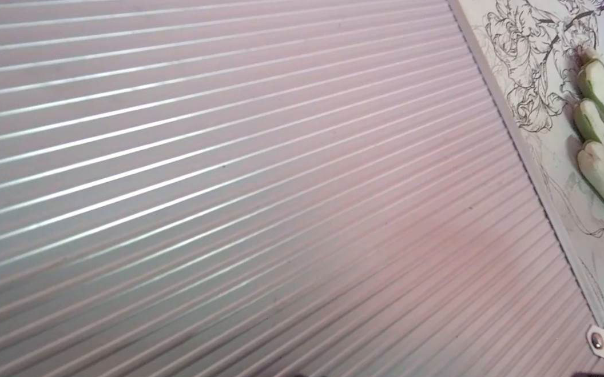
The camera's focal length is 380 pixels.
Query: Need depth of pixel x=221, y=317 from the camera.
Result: 9.4 centimetres.
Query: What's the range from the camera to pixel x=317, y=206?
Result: 11.3 centimetres.
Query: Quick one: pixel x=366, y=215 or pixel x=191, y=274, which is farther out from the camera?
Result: Pixel x=366, y=215.
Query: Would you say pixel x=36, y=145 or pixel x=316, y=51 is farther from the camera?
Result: Pixel x=316, y=51.
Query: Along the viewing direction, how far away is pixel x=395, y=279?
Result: 11.7 centimetres.
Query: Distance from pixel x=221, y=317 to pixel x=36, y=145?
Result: 5.6 centimetres.
